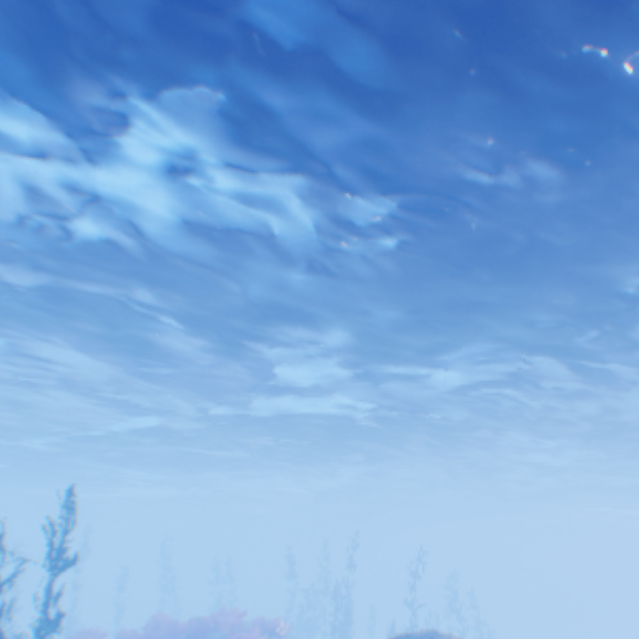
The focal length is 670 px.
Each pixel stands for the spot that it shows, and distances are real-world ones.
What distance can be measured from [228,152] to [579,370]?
14154 mm

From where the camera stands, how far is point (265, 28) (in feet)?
32.3

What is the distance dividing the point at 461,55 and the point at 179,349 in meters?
14.9

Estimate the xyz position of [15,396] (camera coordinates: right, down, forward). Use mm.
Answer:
(-11904, 3420, 29384)

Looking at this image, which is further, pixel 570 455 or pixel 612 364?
pixel 570 455

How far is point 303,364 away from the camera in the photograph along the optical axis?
75.2 ft

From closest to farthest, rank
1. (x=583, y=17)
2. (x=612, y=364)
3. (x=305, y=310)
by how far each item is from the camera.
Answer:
(x=583, y=17) < (x=305, y=310) < (x=612, y=364)

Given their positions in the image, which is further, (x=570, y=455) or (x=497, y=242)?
(x=570, y=455)

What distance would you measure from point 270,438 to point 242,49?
85.9 ft

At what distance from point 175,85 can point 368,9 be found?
3261mm

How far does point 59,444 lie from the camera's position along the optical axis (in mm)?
39107

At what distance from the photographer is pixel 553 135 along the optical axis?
432 inches

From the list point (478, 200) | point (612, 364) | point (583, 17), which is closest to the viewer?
point (583, 17)

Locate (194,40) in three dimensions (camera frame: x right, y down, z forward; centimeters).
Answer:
(-153, -357, 1025)

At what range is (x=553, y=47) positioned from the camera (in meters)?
9.39

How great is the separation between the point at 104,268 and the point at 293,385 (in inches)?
382

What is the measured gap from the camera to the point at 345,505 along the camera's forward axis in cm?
6200

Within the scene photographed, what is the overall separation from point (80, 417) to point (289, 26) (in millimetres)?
26183

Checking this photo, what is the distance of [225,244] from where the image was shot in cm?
1556

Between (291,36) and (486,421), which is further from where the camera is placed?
(486,421)

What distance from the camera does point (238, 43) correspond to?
10165 millimetres

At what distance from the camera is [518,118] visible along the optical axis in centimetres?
1074

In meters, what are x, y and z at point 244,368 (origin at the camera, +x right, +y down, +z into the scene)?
(-2.40, 1.87, 23.80)
